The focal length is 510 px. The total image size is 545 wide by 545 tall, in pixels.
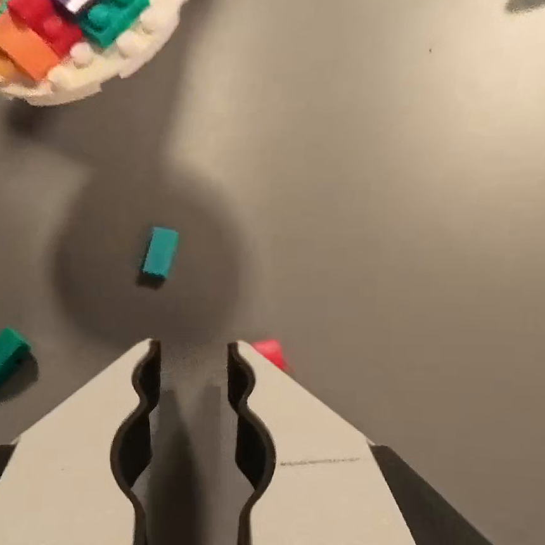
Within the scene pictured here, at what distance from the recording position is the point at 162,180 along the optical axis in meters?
0.185

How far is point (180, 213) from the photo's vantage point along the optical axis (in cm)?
18.0

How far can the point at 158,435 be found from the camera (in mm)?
150

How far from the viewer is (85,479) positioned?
7.8 centimetres

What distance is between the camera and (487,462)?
0.502 feet

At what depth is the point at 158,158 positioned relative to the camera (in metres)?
0.188

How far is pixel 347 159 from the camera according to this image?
191mm

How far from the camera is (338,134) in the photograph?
0.194m

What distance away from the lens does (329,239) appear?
0.179 metres
